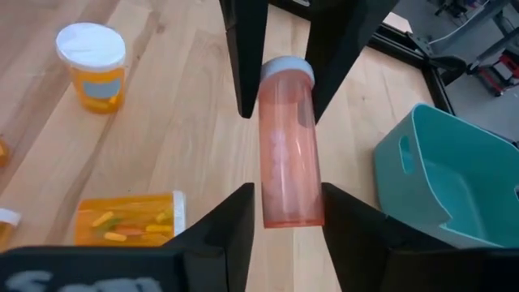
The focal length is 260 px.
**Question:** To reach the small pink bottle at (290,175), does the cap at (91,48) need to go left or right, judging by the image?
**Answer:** right

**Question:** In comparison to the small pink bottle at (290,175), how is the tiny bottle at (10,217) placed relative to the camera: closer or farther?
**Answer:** farther

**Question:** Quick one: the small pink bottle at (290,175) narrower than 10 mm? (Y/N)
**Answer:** N

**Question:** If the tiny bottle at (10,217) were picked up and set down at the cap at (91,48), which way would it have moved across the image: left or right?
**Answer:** right

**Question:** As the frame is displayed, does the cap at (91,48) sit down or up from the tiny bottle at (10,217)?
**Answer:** up

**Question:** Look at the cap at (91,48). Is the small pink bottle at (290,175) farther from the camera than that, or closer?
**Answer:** closer

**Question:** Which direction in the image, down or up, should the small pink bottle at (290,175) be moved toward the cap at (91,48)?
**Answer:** up

